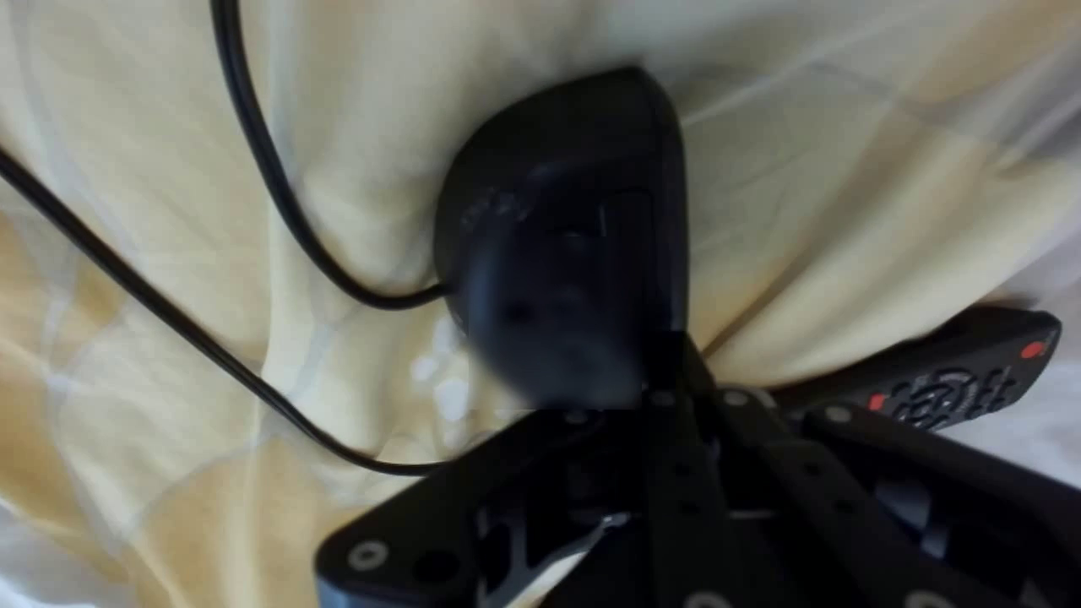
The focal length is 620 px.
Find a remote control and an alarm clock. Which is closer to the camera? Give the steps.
Remote control: at (947, 381), depth ≈ 22.4 cm
Alarm clock: at (556, 211), depth ≈ 14.3 cm
Compare the depths: 14.3 < 22.4
Closer: alarm clock
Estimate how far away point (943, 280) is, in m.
0.200
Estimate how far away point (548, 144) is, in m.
0.142
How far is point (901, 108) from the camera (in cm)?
17.4
